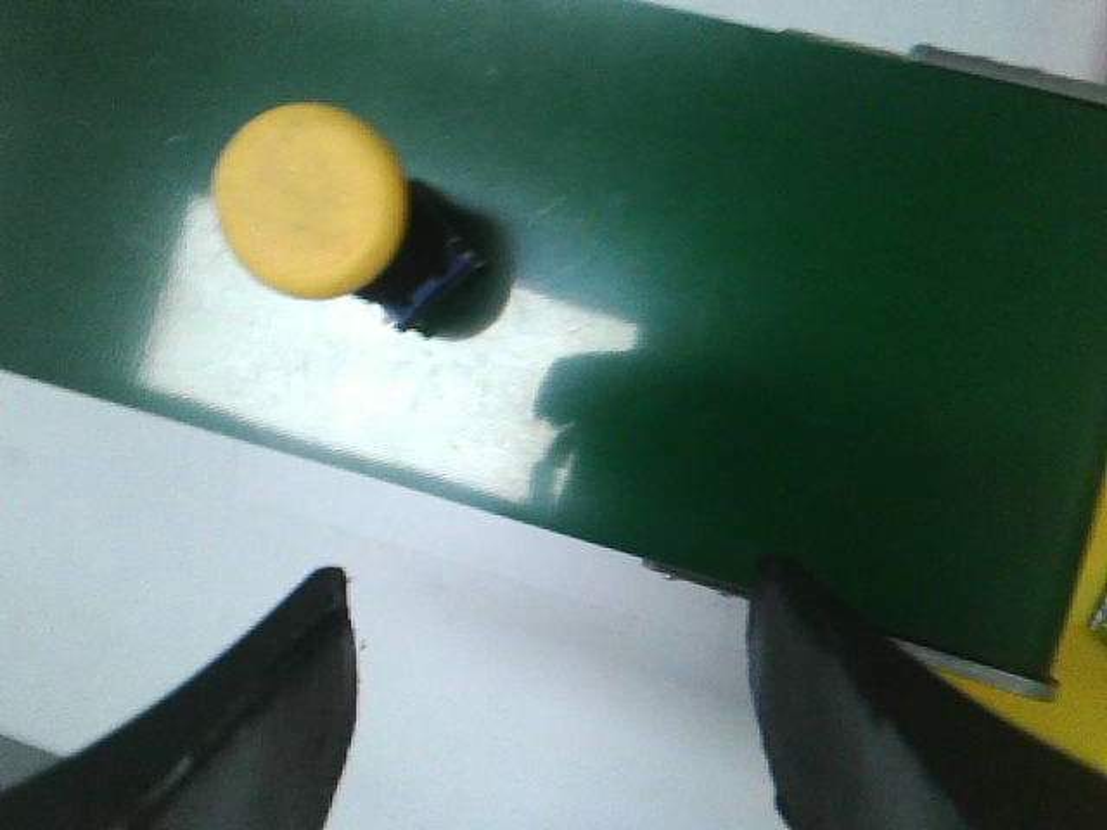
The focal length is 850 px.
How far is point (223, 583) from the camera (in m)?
0.315
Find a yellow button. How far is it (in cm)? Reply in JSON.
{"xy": [308, 185], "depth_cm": 11.2}
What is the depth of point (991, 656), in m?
0.225
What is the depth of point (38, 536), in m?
0.320
